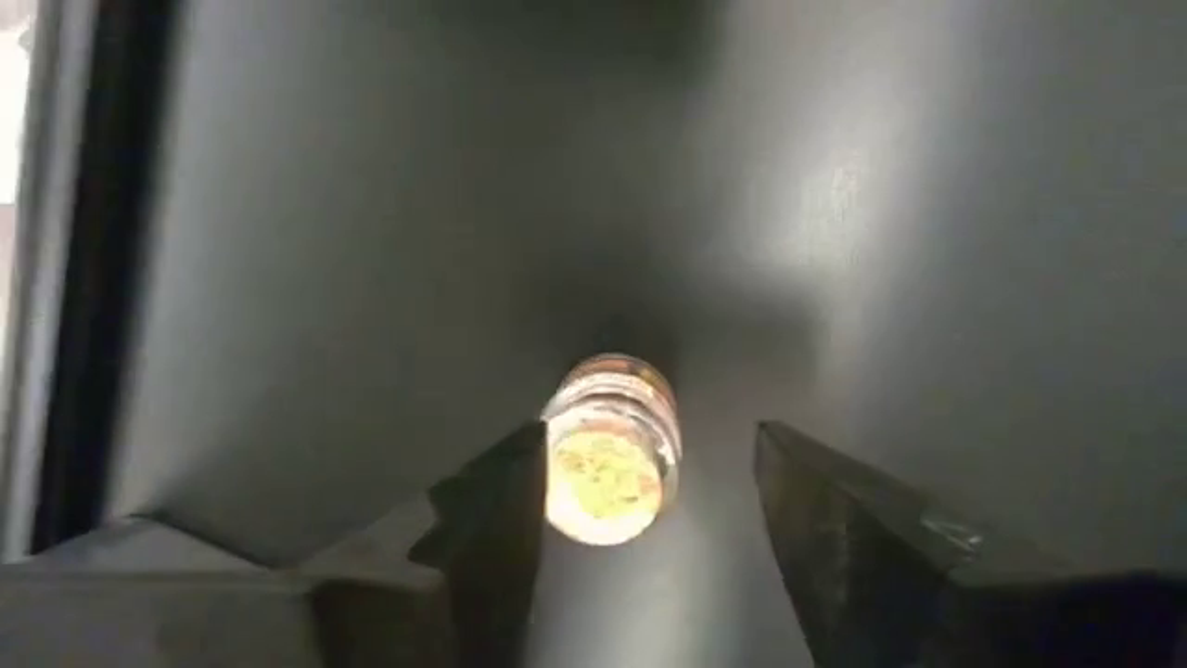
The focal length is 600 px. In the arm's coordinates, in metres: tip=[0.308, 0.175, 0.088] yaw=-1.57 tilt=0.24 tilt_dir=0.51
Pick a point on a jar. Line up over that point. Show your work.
Jar: at (607, 416)
Spot straight below the gripper: (661, 368)
Error right in the image ≈ -0.013 m
Error up in the image ≈ -0.006 m
Image right, in the arm's axes = (cos(yaw), sin(yaw)) = (cos(-1.57), sin(-1.57)) = (0.001, -1.000)
Image up, in the arm's axes = (-sin(yaw), cos(yaw)) = (1.000, 0.001)
Move = error right * image right + error up * image up = -0.013 * (0.001, -1.000) + (-0.006) * (1.000, 0.001) = (-0.006, 0.013) m
Target = tip + move = (0.308, 0.175) + (-0.006, 0.013) = (0.302, 0.188) m
Length of the move = sqrt((-0.006)^2 + 0.013^2) = 0.014 m
Lined up before the move (within 0.02 m)? 0.014 < 0.02, so yes
